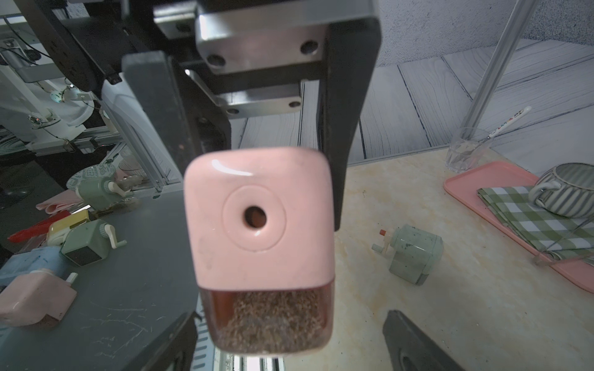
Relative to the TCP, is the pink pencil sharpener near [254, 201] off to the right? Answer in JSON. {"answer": false}
